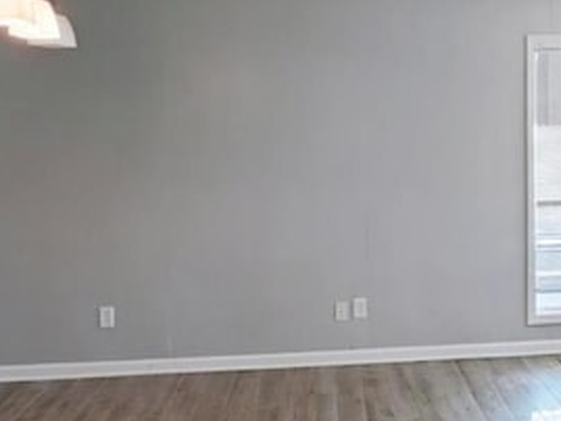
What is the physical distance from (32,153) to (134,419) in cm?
174

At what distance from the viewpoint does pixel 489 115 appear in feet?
13.0

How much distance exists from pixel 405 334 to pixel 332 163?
4.05 ft

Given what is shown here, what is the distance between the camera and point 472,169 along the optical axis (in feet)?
13.2

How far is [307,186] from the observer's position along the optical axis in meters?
4.12

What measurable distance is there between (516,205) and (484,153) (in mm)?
417

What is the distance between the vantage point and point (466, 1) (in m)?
3.88

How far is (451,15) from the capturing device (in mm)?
3904

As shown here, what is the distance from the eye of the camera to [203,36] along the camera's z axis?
4.06 metres

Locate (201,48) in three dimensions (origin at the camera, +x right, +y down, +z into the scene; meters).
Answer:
(-0.48, -1.04, 4.07)

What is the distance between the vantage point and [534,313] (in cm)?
408

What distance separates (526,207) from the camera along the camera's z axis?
4.01m

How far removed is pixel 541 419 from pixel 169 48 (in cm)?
309

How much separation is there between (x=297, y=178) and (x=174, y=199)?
2.56 ft

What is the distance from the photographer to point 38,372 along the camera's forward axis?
4.34 m

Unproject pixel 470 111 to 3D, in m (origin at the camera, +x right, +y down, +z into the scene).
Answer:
(1.27, -0.66, 3.97)

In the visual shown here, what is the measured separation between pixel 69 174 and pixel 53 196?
0.17m

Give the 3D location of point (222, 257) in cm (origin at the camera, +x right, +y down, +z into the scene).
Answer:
(-33, 28, 421)
